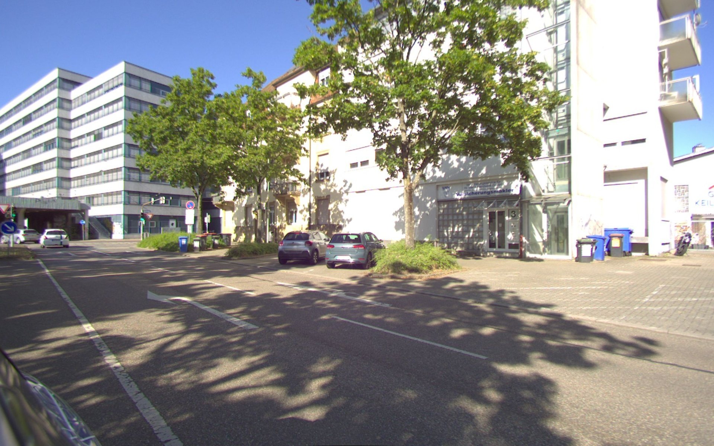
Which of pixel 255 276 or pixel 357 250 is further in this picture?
pixel 357 250

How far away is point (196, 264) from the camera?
17461 millimetres

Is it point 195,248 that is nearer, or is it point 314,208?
point 195,248

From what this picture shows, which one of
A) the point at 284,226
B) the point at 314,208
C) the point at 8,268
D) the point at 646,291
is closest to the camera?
the point at 646,291

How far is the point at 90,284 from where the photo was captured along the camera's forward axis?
1023 cm

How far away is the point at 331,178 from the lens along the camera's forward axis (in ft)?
90.7

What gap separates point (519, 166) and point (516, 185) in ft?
2.98

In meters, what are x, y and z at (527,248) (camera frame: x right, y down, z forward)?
(8.05, 1.21, 16.99)

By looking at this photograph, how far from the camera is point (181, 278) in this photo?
1180cm

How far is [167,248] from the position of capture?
2698 cm

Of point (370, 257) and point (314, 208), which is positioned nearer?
point (370, 257)

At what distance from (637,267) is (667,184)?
987 centimetres

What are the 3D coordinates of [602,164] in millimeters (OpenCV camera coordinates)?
(12061, -2695, 17818)

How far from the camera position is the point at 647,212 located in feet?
59.7

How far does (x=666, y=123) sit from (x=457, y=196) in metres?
11.5

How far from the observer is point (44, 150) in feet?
249

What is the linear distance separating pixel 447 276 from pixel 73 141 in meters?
85.3

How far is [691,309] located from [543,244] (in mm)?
9384

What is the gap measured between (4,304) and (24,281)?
14.0 ft

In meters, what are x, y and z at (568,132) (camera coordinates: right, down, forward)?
(10.37, -4.13, 17.73)

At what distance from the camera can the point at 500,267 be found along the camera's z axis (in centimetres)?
1405

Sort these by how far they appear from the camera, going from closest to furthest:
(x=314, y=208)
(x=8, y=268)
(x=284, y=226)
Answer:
(x=8, y=268) < (x=314, y=208) < (x=284, y=226)

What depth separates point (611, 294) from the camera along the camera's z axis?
8.92m
